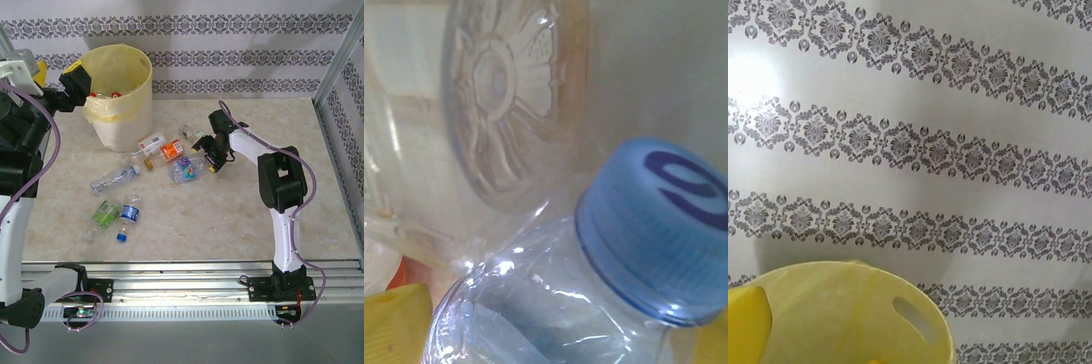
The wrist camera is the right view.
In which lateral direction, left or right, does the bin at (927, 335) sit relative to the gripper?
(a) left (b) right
a
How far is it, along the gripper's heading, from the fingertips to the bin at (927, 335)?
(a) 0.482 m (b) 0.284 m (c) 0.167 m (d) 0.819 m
b
